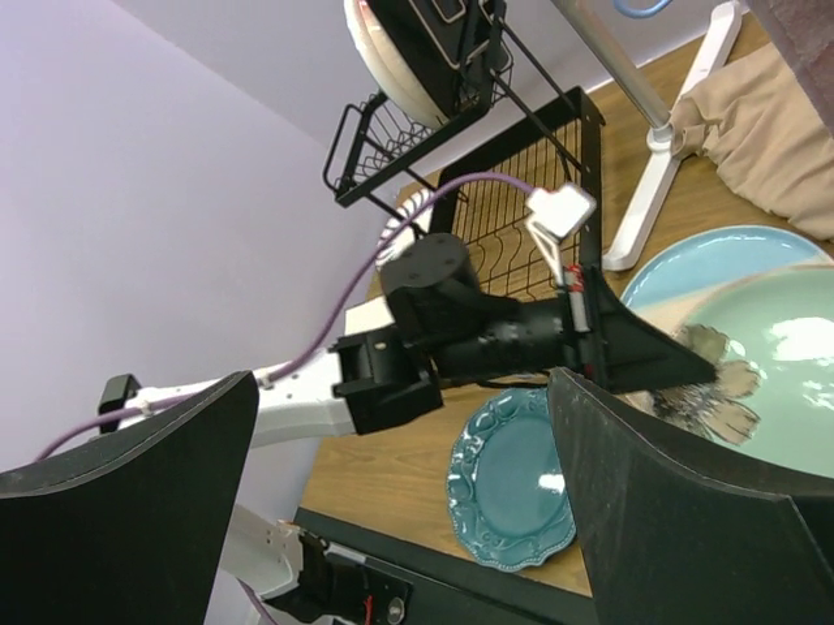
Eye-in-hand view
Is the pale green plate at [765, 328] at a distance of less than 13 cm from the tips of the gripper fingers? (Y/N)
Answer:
N
